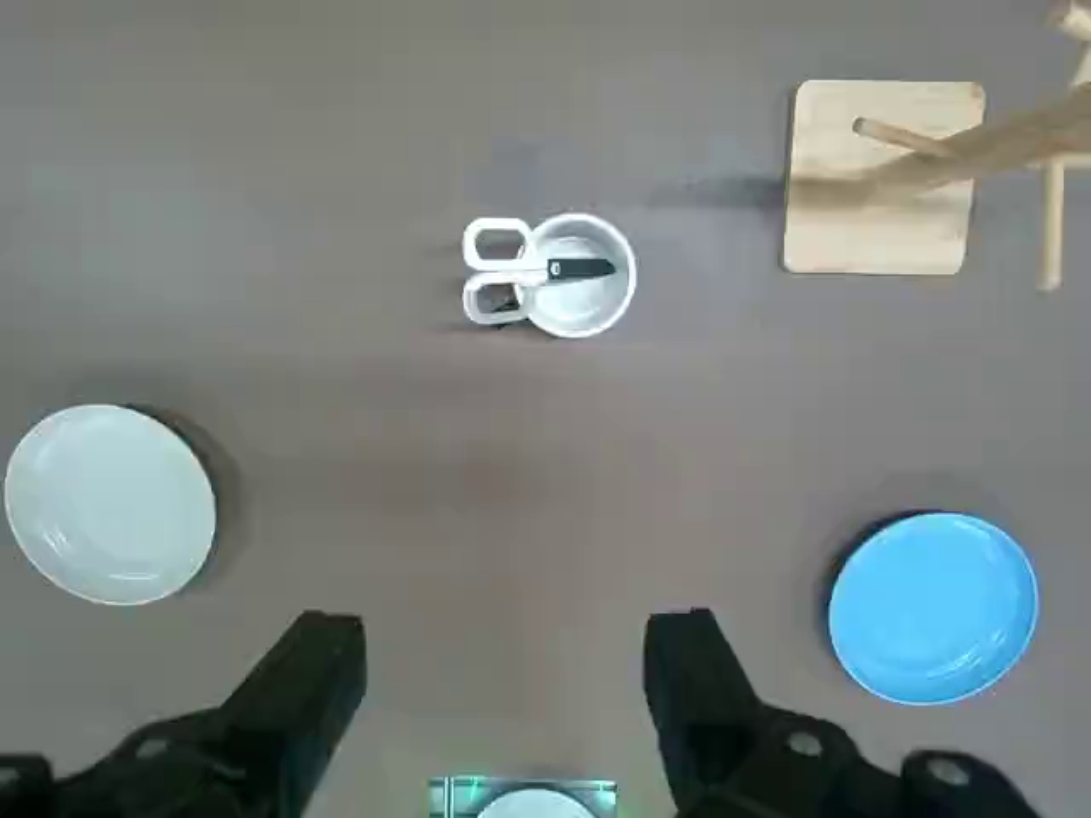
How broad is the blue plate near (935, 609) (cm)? Roughly 20.0 cm.
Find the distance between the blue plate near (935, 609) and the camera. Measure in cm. Roughly 64.1 cm.
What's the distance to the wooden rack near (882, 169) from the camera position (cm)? Roughly 56.1 cm.
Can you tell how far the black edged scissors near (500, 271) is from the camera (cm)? Roughly 49.1 cm.
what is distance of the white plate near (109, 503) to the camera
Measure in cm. Roughly 64.2 cm.
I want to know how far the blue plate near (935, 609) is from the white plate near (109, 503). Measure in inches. Roughly 32.1 in.
